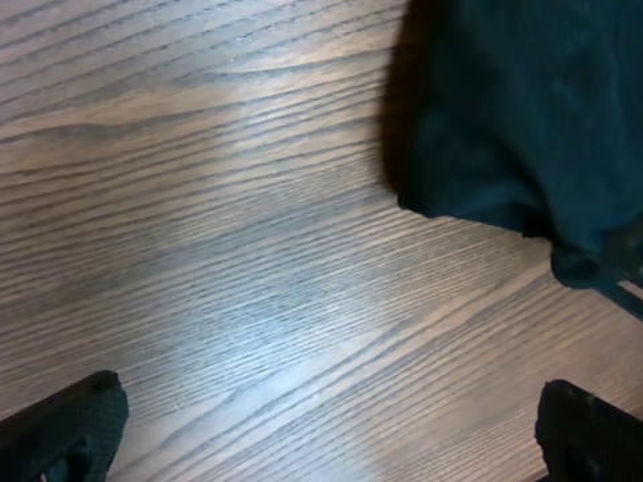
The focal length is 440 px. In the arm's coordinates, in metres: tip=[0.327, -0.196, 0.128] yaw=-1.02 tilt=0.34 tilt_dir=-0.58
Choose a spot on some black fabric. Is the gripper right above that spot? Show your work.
Black fabric: at (565, 142)
Spot straight below the gripper: (249, 228)
Error right in the picture ≈ 0.155 m
Error up in the picture ≈ 0.043 m
Picture right, in the arm's axes = (cos(yaw), sin(yaw)) = (cos(-1.02), sin(-1.02)) = (0.523, -0.852)
Picture up, in the arm's axes = (-sin(yaw), cos(yaw)) = (0.852, 0.523)
Move = error right · picture right + error up · picture up = 0.155 · (0.523, -0.852) + 0.043 · (0.852, 0.523) = (0.118, -0.110) m
Target = tip + move = (0.327, -0.196) + (0.118, -0.110) = (0.445, -0.306) m
Distance to move = √(0.118² + (-0.110)²) = 0.161 m
Lined up (within 0.02 m)? 0.161 ≥ 0.02, so no
